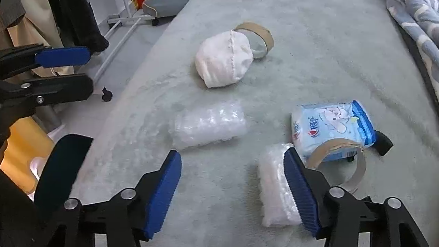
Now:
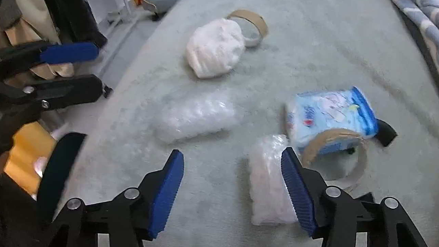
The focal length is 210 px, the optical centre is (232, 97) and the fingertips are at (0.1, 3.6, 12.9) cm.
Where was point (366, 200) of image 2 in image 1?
[368, 201]
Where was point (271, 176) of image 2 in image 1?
[280, 181]
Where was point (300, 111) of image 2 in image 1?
[304, 122]
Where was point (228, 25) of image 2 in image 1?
[237, 37]
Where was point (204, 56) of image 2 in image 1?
[215, 67]
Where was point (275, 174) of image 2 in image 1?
[284, 180]
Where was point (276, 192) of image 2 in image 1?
[285, 196]
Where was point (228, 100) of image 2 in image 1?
[239, 111]
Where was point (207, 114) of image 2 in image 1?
[220, 124]
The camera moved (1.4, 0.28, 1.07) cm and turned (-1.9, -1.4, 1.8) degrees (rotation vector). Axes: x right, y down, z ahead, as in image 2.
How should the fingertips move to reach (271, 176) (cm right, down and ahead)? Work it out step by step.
Same point in image 1: (280, 181)
Lens distortion: too large to triangulate
Depth by eye ≈ 12.7 cm
Right of the camera ≈ 2.5 cm
Down from the camera ≈ 5.1 cm
From the fingertips = (right, down, depth) - fingertips = (2.5, 5.1, 12.7) - (0.1, 3.6, 12.9) = (2.4, 1.5, -0.2) cm
Between the fingers? maybe
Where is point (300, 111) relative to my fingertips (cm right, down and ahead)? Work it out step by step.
Same point in image 1: (304, 122)
Lens distortion: too large to triangulate
Depth by eye ≈ 17.1 cm
Right of the camera ≈ 5.7 cm
Down from the camera ≈ 1.2 cm
From the fingertips = (right, down, depth) - fingertips = (5.7, 1.2, 17.1) - (0.1, 3.6, 12.9) = (5.6, -2.4, 4.2) cm
Between the fingers? no
